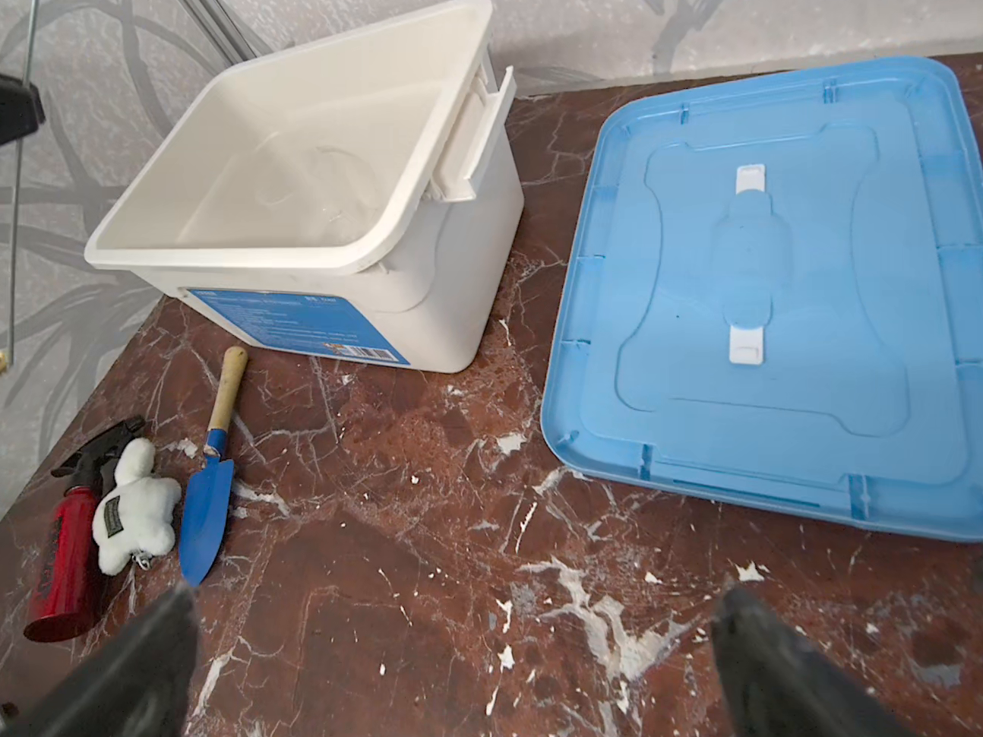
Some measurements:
Sweeping your gaze from the left side of the picture, which of the white plush or the blue lid would you notice later?
A. the blue lid
B. the white plush
Answer: A.
When the white plush is spotted before the blue lid during a straight side-to-side glance across the photo, toward which side, left or right, is the glance moving?
A. left
B. right
Answer: B.
Treating the picture as a map oriented with south at the top, which is further south: the blue lid or the white plush?
A. the blue lid
B. the white plush
Answer: A.
